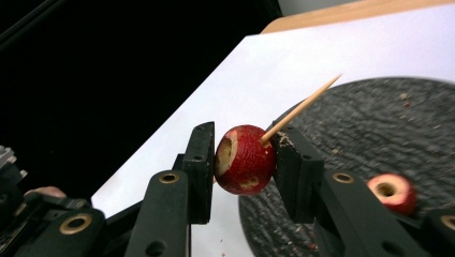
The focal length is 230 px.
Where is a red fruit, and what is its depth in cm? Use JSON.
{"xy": [245, 157], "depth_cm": 8.8}
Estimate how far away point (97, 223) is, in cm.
5.5
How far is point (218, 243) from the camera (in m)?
0.24
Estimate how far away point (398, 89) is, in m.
0.21
